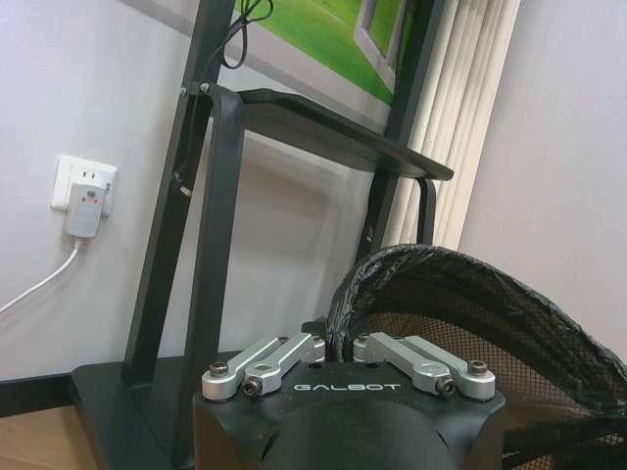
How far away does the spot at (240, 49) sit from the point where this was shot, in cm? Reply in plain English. The spot at (240, 49) appears at a camera distance of 75.7 cm.
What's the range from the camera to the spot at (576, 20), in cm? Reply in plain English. The estimated depth of the spot at (576, 20) from the camera is 112.3 cm.
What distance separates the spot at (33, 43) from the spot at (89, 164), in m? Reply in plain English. The 3D distance between the spot at (33, 43) and the spot at (89, 164) comes to 0.177 m.
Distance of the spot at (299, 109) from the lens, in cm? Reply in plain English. The distance from the camera to the spot at (299, 109) is 52.4 cm.
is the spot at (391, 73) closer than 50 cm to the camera no
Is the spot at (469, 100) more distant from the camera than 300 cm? no
